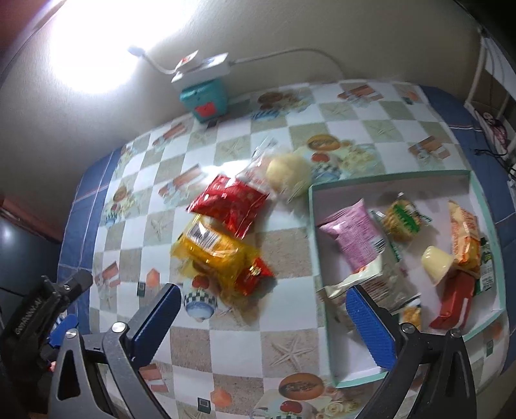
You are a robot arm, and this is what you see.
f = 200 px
(1) Can I get the width of the red snack bag near [231, 203]?
Solution: 7.7 cm.
(2) If you measured straight from the mint-rimmed white tray near [314, 232] to the teal box near [205, 98] with a ruler, what would you get?
Solution: 32.0 cm.
(3) Calculate the distance from the white power strip near [202, 66] to the yellow snack bag near [214, 250].
Solution: 32.5 cm.
